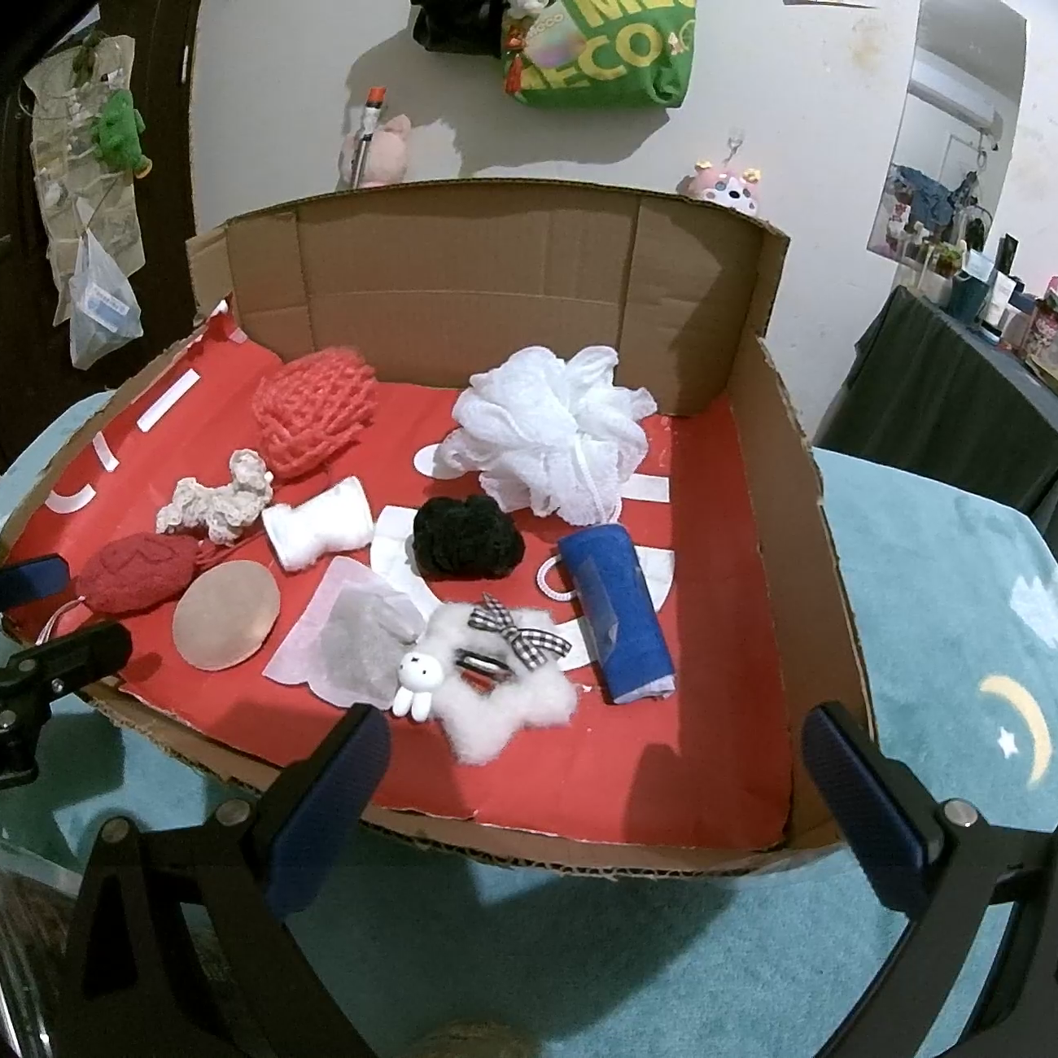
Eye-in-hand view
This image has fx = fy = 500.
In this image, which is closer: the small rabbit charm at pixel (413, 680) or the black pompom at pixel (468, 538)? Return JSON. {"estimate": "small rabbit charm"}
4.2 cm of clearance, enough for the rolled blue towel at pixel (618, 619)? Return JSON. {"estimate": true}
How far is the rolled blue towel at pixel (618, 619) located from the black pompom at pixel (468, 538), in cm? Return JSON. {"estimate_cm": 6.4}
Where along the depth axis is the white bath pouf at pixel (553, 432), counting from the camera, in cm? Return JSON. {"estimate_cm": 19.6}
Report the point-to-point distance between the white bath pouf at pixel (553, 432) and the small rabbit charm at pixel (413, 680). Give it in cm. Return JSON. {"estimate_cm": 11.0}
